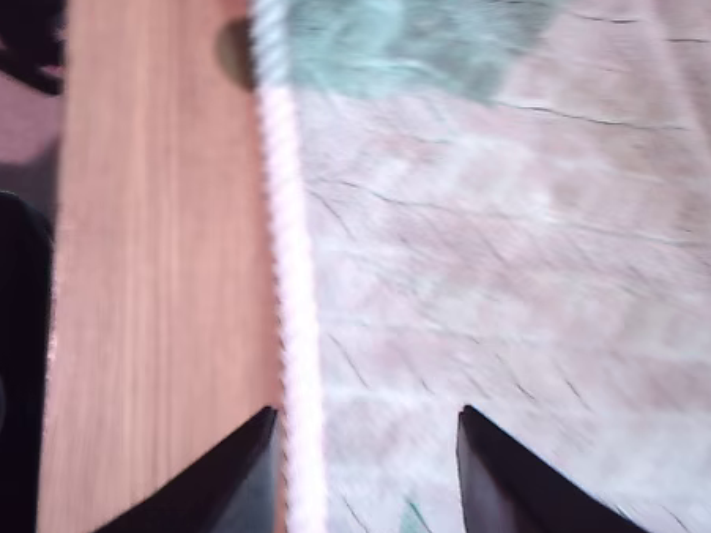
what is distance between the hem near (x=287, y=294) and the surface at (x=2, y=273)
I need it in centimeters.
65.4 cm
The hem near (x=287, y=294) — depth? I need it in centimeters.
20.0 cm
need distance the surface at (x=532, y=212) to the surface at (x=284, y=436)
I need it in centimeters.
11.2 cm
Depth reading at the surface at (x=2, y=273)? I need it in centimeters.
75.2 cm
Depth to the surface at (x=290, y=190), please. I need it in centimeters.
21.0 cm
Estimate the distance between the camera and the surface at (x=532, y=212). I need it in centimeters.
23.7 cm
